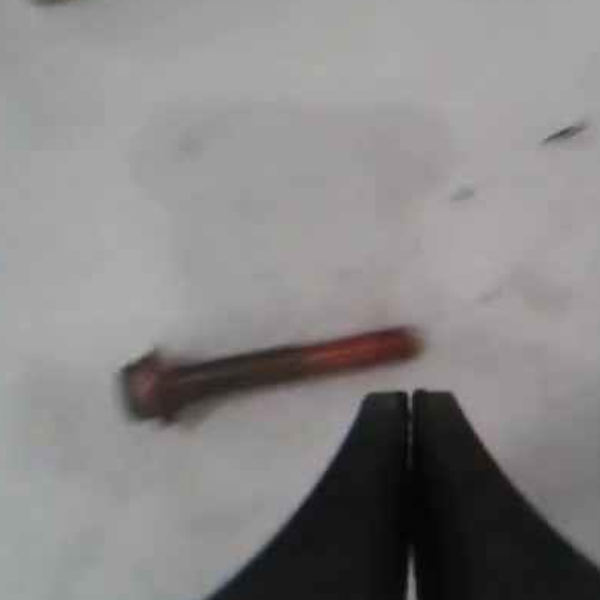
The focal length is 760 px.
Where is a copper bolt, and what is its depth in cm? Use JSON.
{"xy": [162, 388], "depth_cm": 20.2}
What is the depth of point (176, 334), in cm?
21.9
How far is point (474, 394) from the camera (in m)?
0.214
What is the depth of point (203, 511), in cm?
19.9
